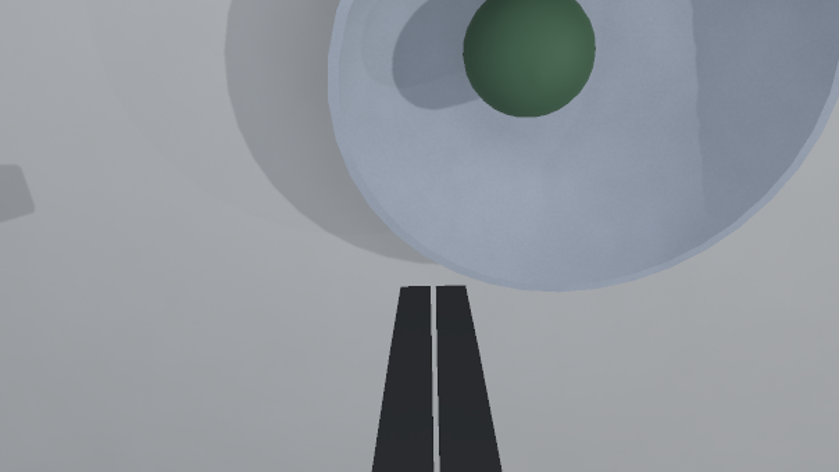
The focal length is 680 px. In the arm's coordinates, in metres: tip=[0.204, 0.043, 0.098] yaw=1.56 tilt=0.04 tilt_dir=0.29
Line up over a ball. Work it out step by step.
Ball: at (529, 50)
Spot straight below the gripper: (424, 74)
Error right in the picture ≈ 0.027 m
Error up in the picture ≈ 0.020 m
Picture right, in the arm's axes = (cos(yaw), sin(yaw)) = (cos(1.56), sin(1.56)) = (0.011, 1.000)
Picture up, in the arm's axes = (-sin(yaw), cos(yaw)) = (-1.000, 0.011)
Move = error right × picture right + error up × picture up = 0.027 × (0.011, 1.000) + 0.020 × (-1.000, 0.011) = (-0.020, 0.027) m
Target = tip + move = (0.204, 0.043) + (-0.020, 0.027) = (0.184, 0.070) m
Length of the move = √((-0.020)² + 0.027²) = 0.034 m
Lined up to begin with (within 0.02 m)? 0.034 ≥ 0.02, so no
